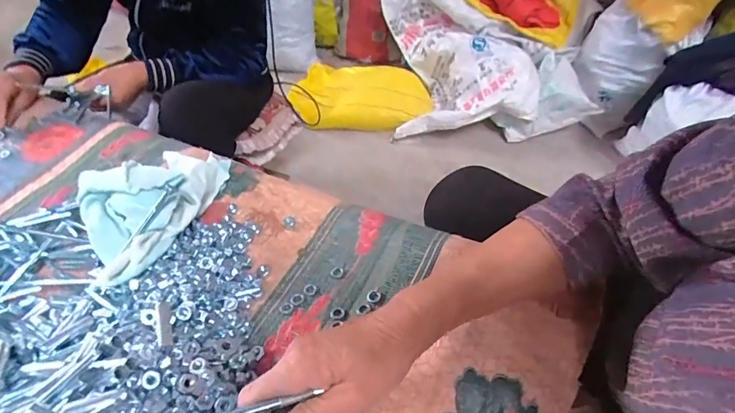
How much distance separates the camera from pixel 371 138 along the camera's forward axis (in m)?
1.545

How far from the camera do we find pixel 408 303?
30.7 cm

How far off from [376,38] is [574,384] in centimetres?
175.8

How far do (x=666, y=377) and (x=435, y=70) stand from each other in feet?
4.855

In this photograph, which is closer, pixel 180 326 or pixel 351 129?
pixel 180 326

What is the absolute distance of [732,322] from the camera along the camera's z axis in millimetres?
225

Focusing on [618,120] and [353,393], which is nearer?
[353,393]

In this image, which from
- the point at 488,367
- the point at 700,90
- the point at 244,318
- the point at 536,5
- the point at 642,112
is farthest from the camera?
the point at 536,5

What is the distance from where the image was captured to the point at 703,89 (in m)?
1.145

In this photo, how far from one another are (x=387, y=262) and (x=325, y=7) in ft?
5.693

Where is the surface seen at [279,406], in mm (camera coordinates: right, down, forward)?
(-56, 126, 260)

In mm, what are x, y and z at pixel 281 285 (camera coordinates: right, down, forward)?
(-89, 82, 431)

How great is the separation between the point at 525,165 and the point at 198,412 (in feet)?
4.384

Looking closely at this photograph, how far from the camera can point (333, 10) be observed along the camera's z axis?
6.090 feet

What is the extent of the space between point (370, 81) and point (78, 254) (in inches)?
48.50

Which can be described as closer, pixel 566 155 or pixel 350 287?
pixel 350 287

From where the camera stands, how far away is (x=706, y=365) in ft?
0.773

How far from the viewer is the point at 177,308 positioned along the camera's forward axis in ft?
1.253

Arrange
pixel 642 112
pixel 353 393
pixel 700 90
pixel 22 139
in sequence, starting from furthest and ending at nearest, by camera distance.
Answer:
pixel 642 112, pixel 700 90, pixel 22 139, pixel 353 393

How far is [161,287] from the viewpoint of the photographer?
400mm

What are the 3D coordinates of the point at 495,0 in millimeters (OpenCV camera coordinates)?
(481, -776, 1562)

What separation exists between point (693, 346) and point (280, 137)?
100.1 centimetres

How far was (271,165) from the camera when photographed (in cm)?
133.2
